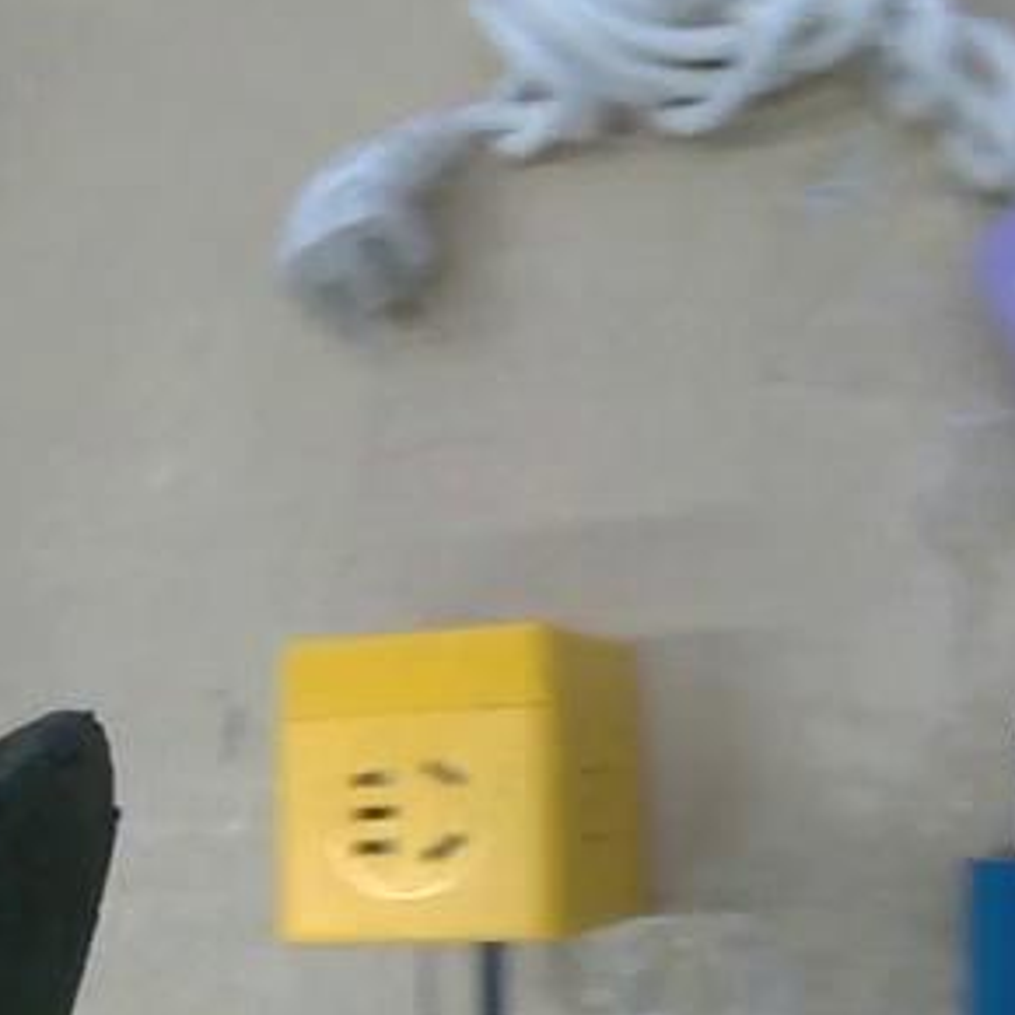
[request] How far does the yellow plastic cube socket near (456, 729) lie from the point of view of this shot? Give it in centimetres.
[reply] Around 28.5 centimetres.
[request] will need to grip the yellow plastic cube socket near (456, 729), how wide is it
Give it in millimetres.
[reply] Around 75 millimetres.
